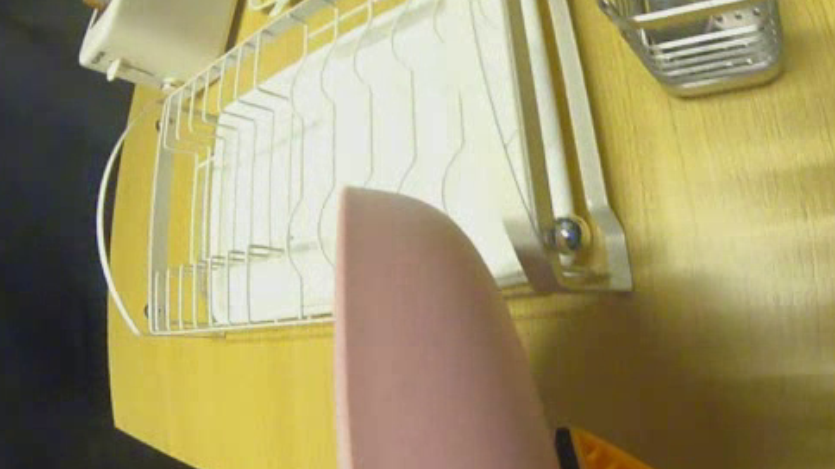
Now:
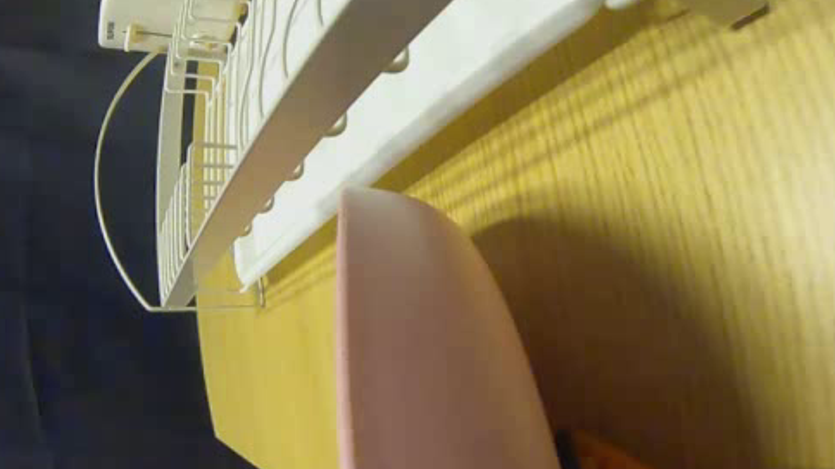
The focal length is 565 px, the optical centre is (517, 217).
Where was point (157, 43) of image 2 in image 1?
[138, 78]
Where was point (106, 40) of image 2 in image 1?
[88, 63]
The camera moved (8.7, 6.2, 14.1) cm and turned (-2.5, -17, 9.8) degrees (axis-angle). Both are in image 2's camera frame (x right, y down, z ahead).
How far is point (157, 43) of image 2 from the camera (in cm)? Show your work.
Match in image 1: (138, 78)
Lens distortion: too large to triangulate
Depth ≈ 48.2 cm
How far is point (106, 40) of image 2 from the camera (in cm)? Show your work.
Match in image 1: (88, 63)
Lens distortion: too large to triangulate
Depth ≈ 45.3 cm
